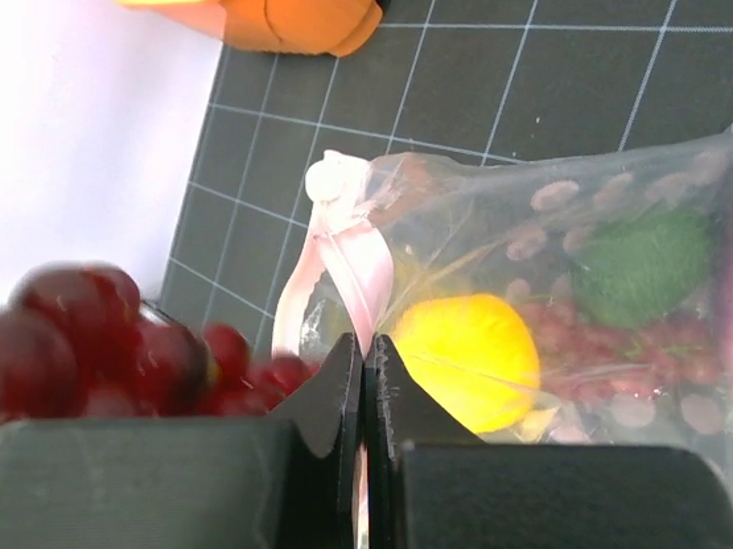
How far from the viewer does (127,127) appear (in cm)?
67.9

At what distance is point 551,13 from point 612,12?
47mm

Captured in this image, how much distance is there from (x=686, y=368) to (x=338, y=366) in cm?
29.4

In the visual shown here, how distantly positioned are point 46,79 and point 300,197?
0.328m

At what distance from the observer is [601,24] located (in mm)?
384

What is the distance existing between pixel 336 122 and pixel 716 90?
1.112 ft

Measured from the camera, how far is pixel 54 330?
0.336ft

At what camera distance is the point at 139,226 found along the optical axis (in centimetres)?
73.5

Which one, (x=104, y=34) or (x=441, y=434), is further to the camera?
(x=104, y=34)

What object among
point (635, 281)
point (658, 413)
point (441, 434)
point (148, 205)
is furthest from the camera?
point (148, 205)

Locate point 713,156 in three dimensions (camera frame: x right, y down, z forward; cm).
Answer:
(22.5, -7.6, 33.0)

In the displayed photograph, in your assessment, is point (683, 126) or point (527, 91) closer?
point (683, 126)

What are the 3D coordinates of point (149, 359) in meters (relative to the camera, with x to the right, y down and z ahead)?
(-0.046, 0.018, 0.109)

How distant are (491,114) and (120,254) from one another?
549 mm

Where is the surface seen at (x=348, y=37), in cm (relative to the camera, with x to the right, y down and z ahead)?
(-1.8, -23.4, 51.4)

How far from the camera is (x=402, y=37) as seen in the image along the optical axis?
501mm

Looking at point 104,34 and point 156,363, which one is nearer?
point 156,363

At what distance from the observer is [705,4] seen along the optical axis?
0.342 m

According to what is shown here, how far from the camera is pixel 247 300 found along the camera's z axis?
61.0 centimetres

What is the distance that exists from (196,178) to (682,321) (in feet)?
1.947

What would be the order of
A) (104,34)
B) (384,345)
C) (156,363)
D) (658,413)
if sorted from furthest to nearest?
(104,34) > (658,413) > (384,345) > (156,363)

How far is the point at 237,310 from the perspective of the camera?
621mm

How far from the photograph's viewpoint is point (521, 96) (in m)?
0.418
